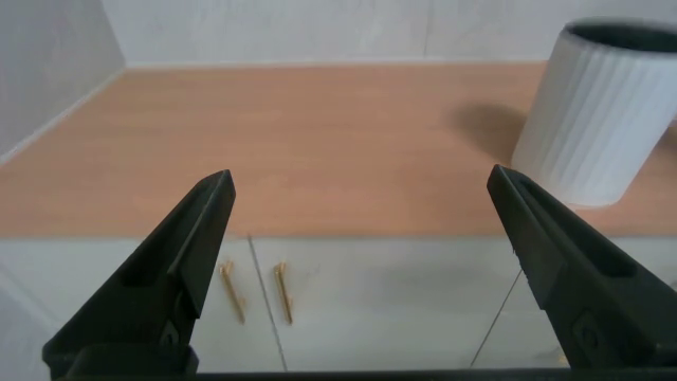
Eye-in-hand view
Q: Which is at less depth: the spot at 70,118 or the spot at 514,278?
A: the spot at 514,278
Q: The spot at 354,225 vs the spot at 259,165, which is nearer the lens?
A: the spot at 354,225
Q: Which one is closer up, the spot at 224,30 or the spot at 344,233?
A: the spot at 344,233
Q: Guess how far the spot at 494,102 is from the lens. No need to be exact.
A: 0.71m
Q: How far apart are the spot at 70,118 and the spot at 514,278 in real space, point to point? No need to be exact.
A: 0.88m
